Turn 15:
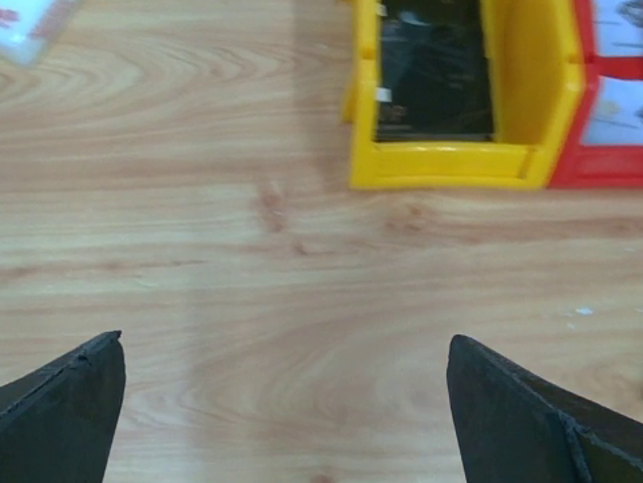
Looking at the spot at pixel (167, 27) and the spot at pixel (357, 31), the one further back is the spot at pixel (167, 27).
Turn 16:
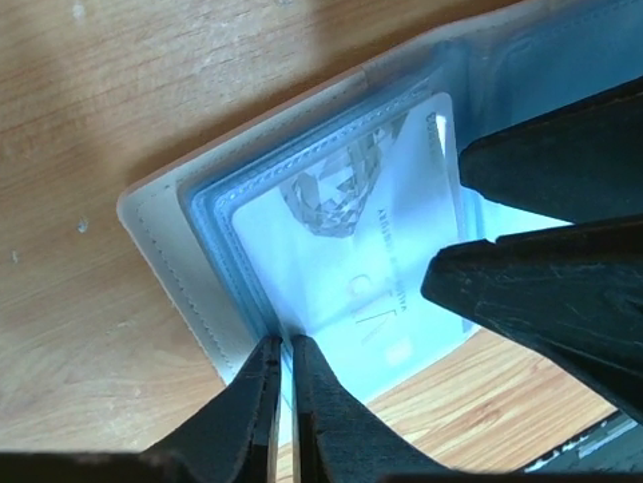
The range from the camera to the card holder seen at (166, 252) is 12.6 centimeters.
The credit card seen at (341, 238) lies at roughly 13.4 centimeters from the camera.
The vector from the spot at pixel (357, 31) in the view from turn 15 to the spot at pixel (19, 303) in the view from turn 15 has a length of 24.7 centimeters.
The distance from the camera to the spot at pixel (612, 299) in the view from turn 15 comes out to 37.9 centimeters.
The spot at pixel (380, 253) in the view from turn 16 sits 14.2 centimeters from the camera.
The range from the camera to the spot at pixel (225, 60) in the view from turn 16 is 11.4 centimeters.
